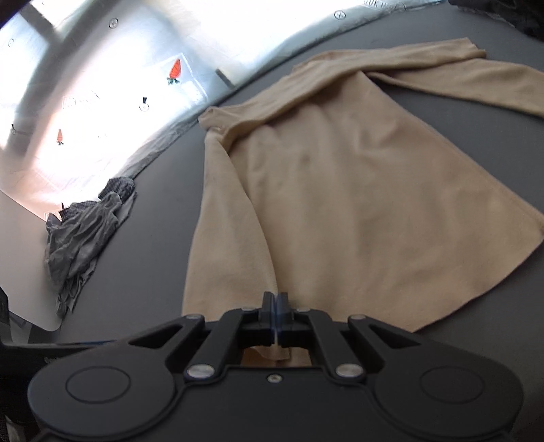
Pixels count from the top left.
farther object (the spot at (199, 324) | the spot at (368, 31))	the spot at (368, 31)
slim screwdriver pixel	not in frame
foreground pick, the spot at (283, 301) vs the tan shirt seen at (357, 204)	the spot at (283, 301)
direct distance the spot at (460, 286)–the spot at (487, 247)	3.2 centimetres
